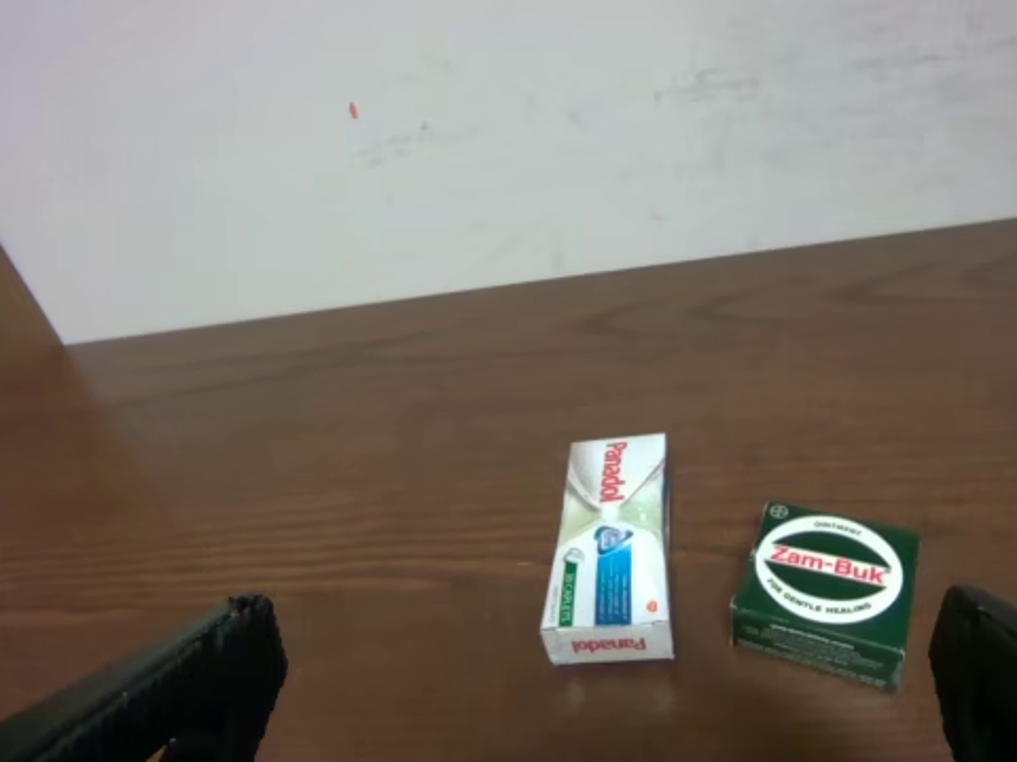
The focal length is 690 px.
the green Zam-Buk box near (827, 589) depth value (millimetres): 263
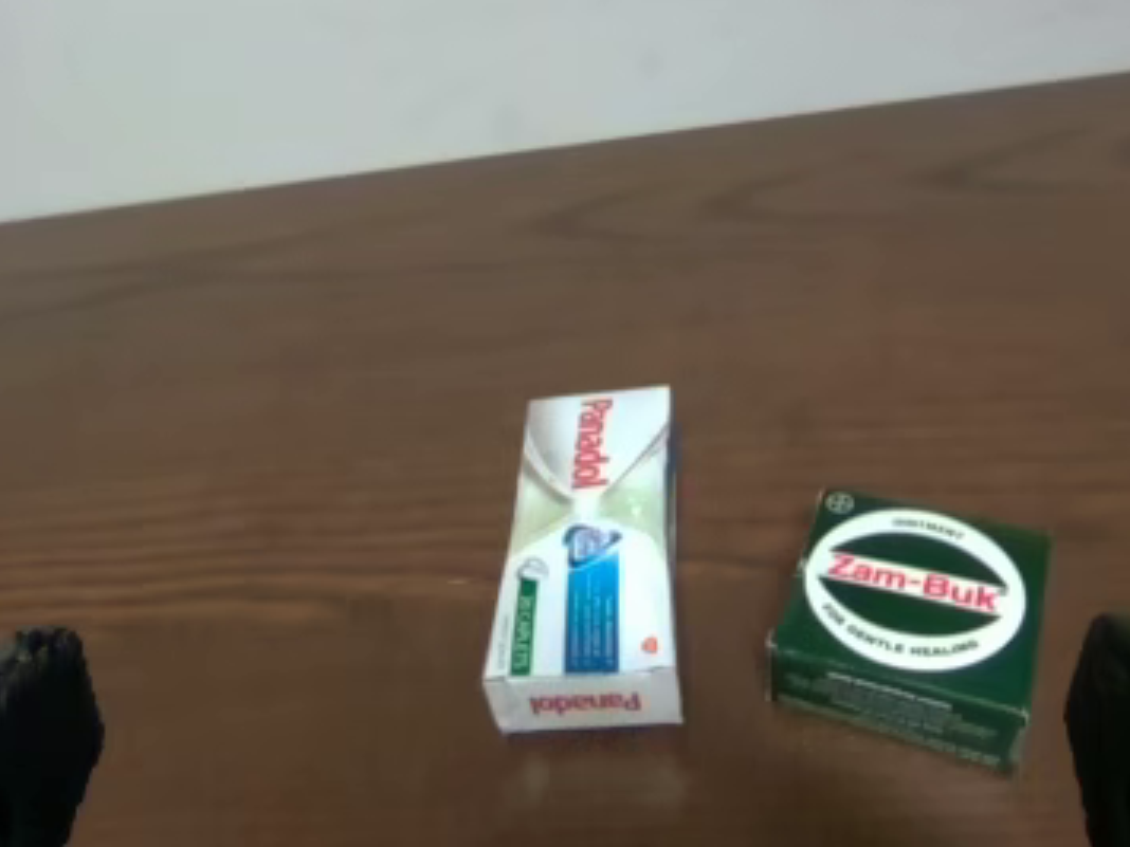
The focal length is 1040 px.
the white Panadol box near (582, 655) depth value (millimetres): 268
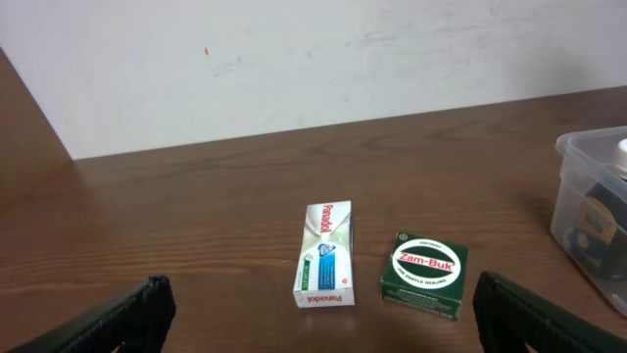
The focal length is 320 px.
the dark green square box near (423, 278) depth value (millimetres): 260
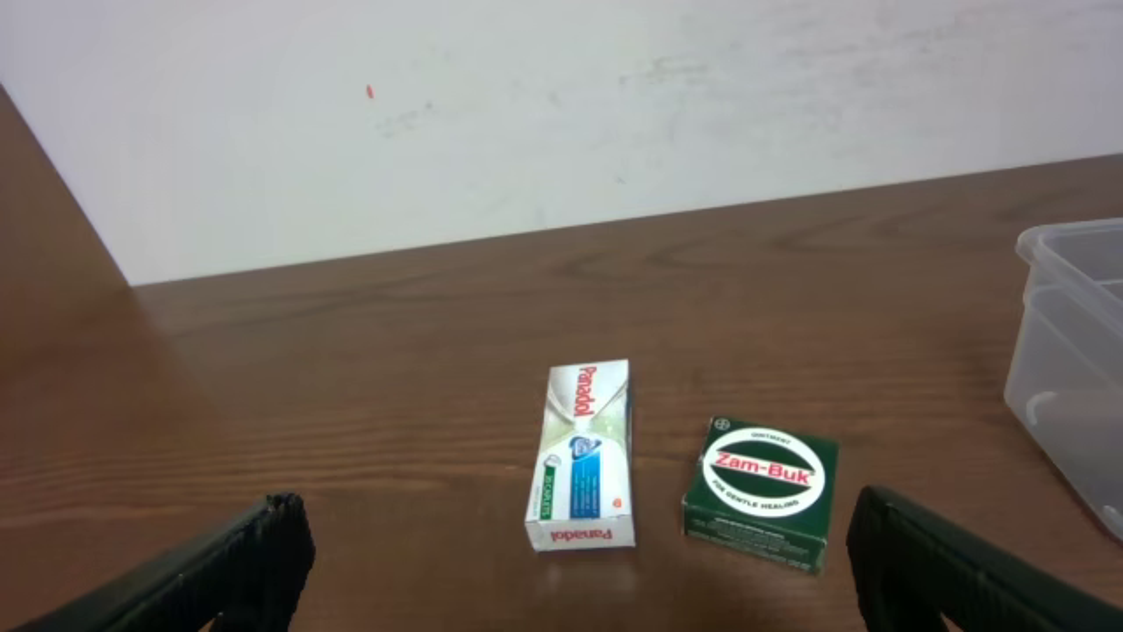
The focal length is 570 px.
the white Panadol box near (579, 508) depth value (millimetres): 268
